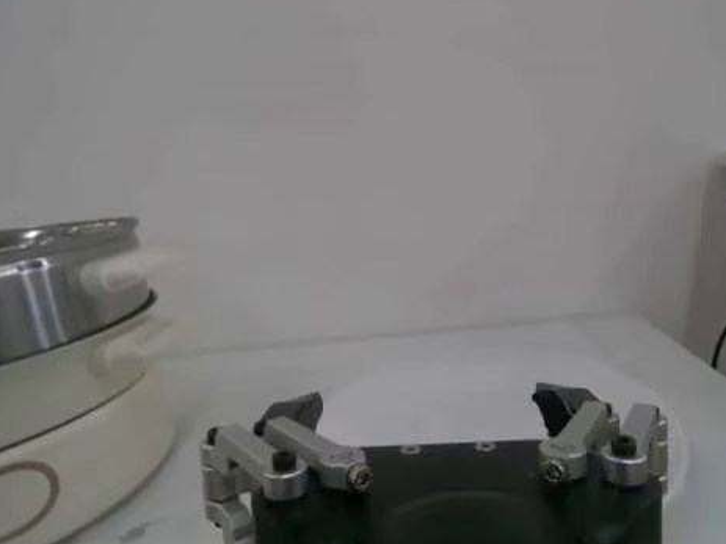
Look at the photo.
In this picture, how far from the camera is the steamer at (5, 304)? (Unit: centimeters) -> about 36.2 centimeters
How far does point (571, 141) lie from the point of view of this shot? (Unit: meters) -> about 0.665 meters
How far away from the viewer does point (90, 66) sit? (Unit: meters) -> about 0.689 meters
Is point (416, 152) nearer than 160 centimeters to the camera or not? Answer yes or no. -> yes
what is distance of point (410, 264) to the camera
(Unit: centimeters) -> about 72.1 centimeters
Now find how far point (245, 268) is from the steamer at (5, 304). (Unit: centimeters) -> about 38.3 centimeters
